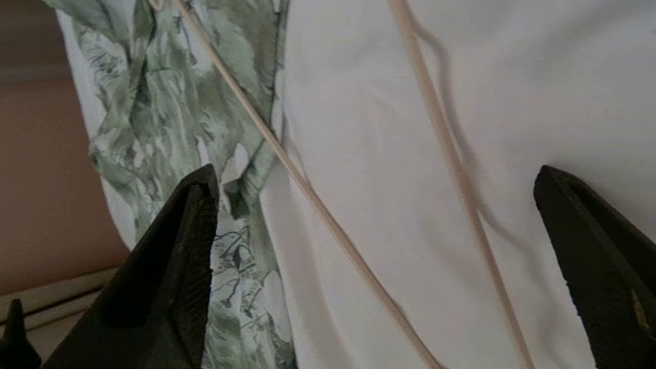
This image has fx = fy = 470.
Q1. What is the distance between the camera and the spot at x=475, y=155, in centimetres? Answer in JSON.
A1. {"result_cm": 14}

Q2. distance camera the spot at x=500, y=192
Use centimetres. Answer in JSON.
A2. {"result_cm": 13}

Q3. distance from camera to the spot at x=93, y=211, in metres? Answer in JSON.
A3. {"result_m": 1.53}

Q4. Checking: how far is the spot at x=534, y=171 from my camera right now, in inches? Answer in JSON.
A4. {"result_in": 5}

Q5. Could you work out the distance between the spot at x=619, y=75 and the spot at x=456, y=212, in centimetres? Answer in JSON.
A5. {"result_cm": 6}

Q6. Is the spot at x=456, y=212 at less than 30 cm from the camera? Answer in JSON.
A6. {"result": true}

